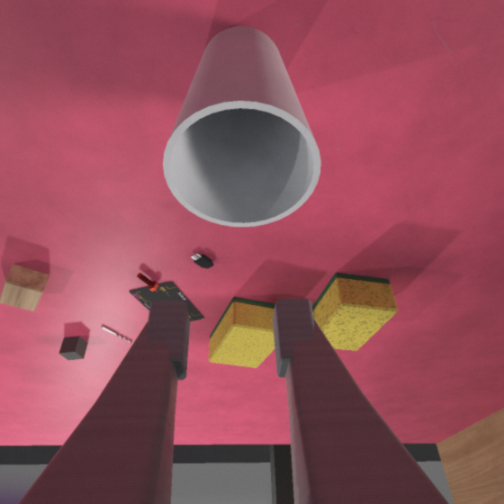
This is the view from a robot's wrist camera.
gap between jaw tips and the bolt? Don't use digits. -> two hundred ninety-seven millimetres
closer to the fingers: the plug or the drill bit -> the plug
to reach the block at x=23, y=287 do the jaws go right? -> no
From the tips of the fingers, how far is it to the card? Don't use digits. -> three hundred twenty-two millimetres
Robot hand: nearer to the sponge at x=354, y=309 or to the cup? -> the cup
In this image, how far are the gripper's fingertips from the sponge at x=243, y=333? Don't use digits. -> three hundred fifteen millimetres
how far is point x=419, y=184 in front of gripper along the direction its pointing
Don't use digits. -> one hundred seventy-two millimetres
